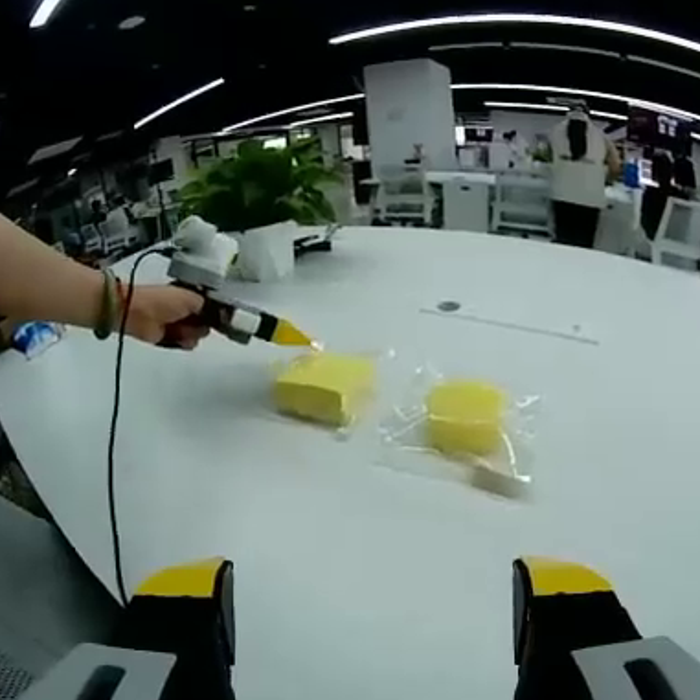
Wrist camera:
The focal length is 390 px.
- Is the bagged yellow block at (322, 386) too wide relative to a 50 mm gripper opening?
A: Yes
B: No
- A
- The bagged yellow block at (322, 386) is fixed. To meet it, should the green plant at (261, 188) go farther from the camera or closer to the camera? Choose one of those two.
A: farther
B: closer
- B
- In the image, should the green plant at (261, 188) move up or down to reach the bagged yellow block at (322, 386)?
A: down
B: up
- A
